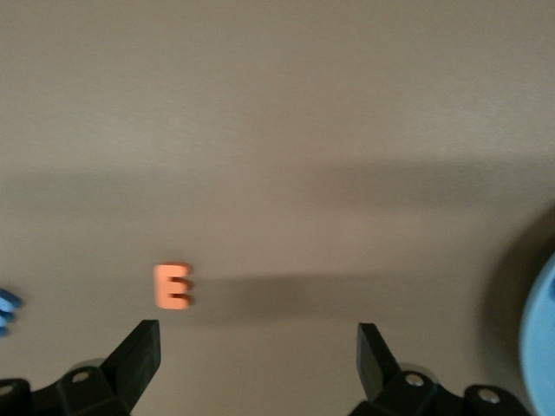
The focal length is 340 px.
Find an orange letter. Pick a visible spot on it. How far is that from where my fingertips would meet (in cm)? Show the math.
Where the fingertips would meet: at (259, 338), depth: about 16.4 cm
Orange letter: at (170, 285), depth: about 22.9 cm
Forward = object depth - fingertip depth = 22.9 - 16.4 = 6.5 cm
Right of the fingertips: about -6.5 cm
Down from the fingertips: about -1.2 cm
Distance = sqrt(forward^2 + right^2 + down^2) = sqrt(6.5^2 + (-6.5)^2 + (-1.2)^2) = 9.3 cm
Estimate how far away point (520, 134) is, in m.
0.203
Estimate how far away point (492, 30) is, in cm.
19.6
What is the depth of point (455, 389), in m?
0.230
